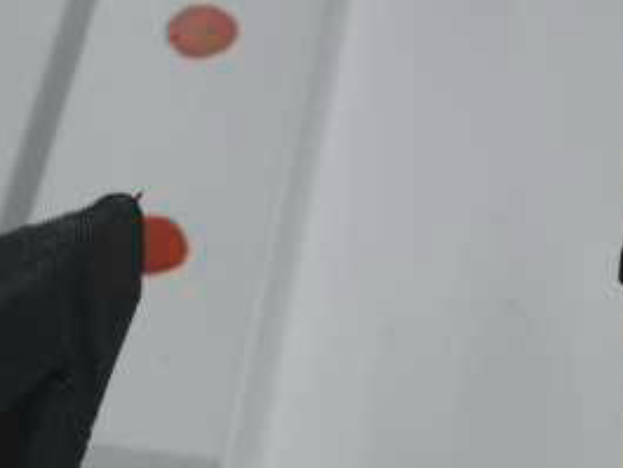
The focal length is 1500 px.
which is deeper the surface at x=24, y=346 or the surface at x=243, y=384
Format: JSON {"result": "surface at x=243, y=384"}
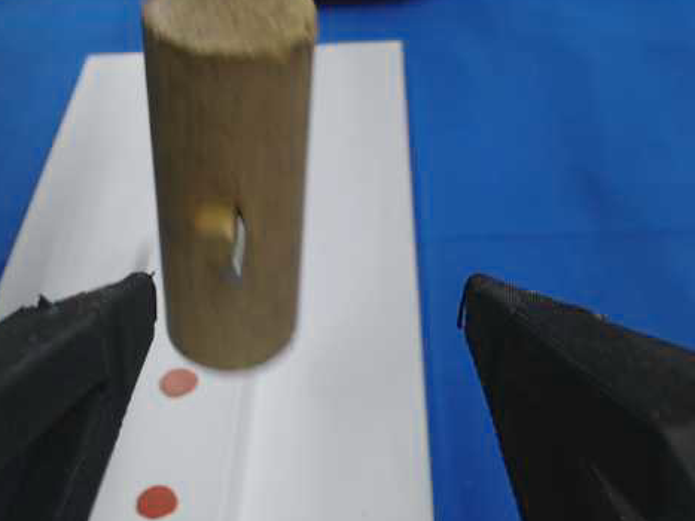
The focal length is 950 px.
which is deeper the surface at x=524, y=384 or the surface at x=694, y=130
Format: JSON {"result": "surface at x=694, y=130"}
